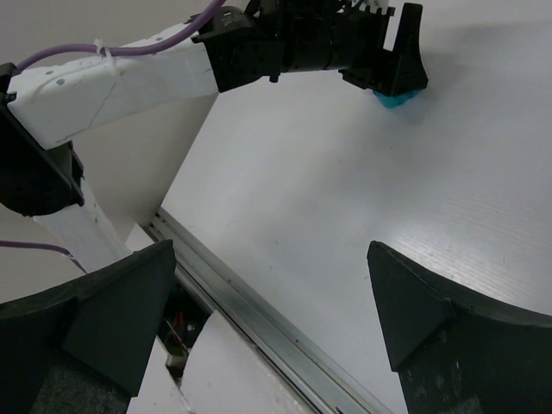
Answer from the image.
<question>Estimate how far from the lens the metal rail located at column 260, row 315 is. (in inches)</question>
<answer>20.1 in</answer>
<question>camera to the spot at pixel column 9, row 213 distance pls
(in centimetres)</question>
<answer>66.2 cm</answer>
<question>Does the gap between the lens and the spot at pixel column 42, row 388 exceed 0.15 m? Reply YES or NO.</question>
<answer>NO</answer>
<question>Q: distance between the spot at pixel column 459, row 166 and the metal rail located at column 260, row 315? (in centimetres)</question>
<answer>34.1 cm</answer>
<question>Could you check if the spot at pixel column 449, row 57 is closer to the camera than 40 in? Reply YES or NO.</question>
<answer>YES</answer>
